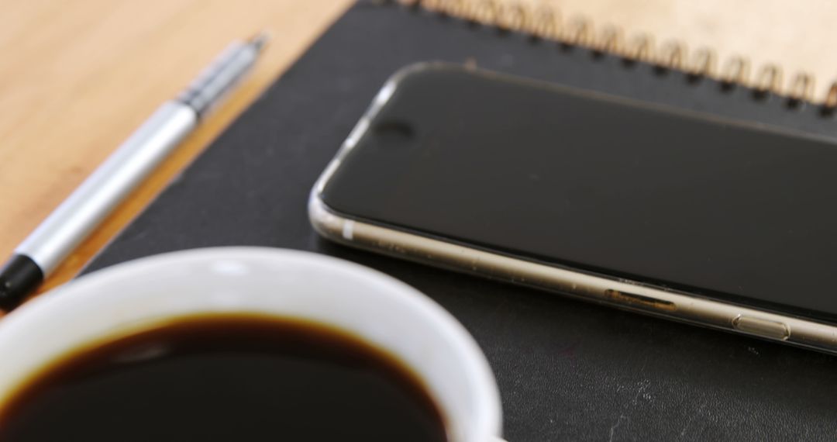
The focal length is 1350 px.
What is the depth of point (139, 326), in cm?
23.1
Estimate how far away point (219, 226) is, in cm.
28.7
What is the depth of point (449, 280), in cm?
27.4
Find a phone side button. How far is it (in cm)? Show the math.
Pixel: (762, 327)
Opposite edges: (732, 321), (789, 333)
Span in pixels = √((789 − 732)² + (333 − 321)²) = 58 px
Real span ≈ 1.1 cm
Depth = focal length × real span / span in pixels = 1350 × 1.1 / 58 = 25.6 cm
